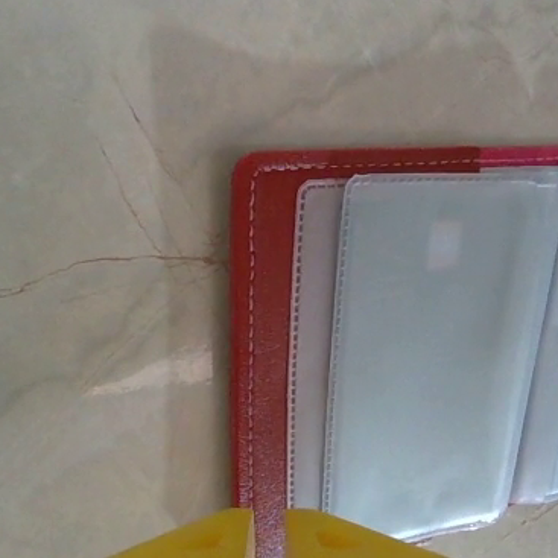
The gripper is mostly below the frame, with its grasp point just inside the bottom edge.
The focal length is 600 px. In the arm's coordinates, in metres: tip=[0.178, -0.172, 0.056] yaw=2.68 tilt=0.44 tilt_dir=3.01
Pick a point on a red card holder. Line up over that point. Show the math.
Red card holder: pixel (268, 178)
Going straight down, the gripper lands at: (189, 423)
Error right in the image ≈ 0.015 m
Error up in the image ≈ 0.052 m
Image right, in the arm's axes = (cos(yaw), sin(yaw)) = (cos(2.68), sin(2.68)) = (-0.895, 0.445)
Image up, in the arm's axes = (-sin(yaw), cos(yaw)) = (-0.445, -0.895)
Move = error right · image right + error up · image up = 0.015 · (-0.895, 0.445) + 0.052 · (-0.445, -0.895) = (-0.037, -0.040) m
New position = tip + move = (0.178, -0.172) + (-0.037, -0.040) = (0.141, -0.212) m
Length of the move = √((-0.037)² + (-0.040)²) = 0.054 m
Lined up to begin with (within 0.02 m)? 0.054 ≥ 0.02, so no
